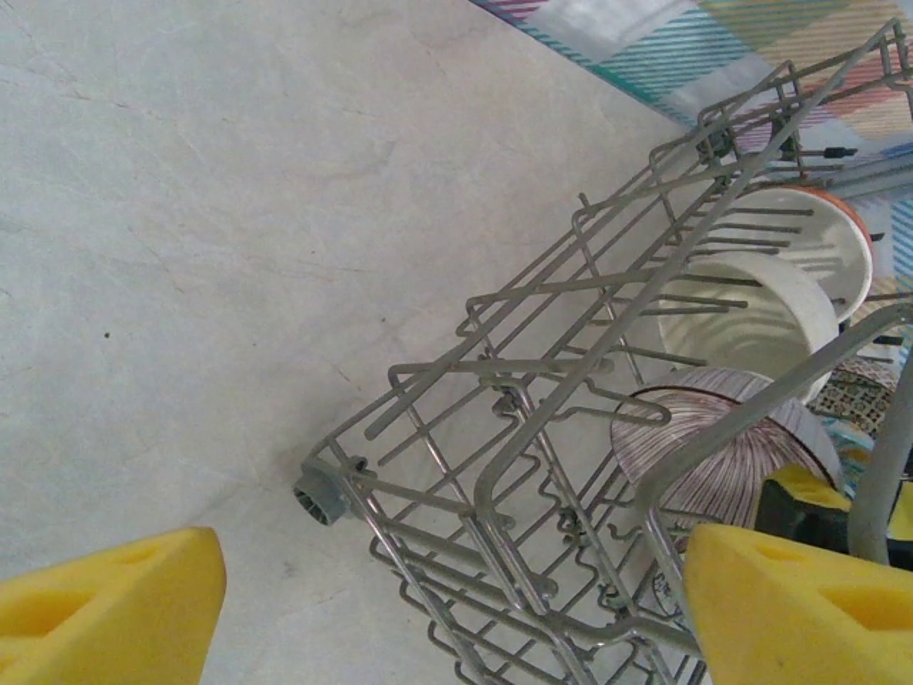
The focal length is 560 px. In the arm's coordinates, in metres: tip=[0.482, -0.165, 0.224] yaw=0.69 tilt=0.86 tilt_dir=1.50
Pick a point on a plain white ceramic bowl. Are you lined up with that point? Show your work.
Plain white ceramic bowl: pixel (785, 300)
Going straight down, the gripper lands at: (171, 472)
Gap right in the picture ≈ 0.278 m
Gap up in the picture ≈ 0.086 m
Picture right, in the arm's axes = (cos(yaw), sin(yaw)) = (cos(0.69), sin(0.69)) = (0.771, 0.637)
Picture up, in the arm's axes = (-sin(yaw), cos(yaw)) = (-0.637, 0.771)
Move = gap right * picture right + gap up * picture up = 0.278 * (0.771, 0.637) + 0.086 * (-0.637, 0.771) = (0.160, 0.243) m
Target = tip + move = (0.482, -0.165) + (0.160, 0.243) = (0.642, 0.078) m
Length of the move = sqrt(0.160^2 + 0.243^2) = 0.291 m
Lined up (within 0.02 m)? 0.291 >= 0.02, so no
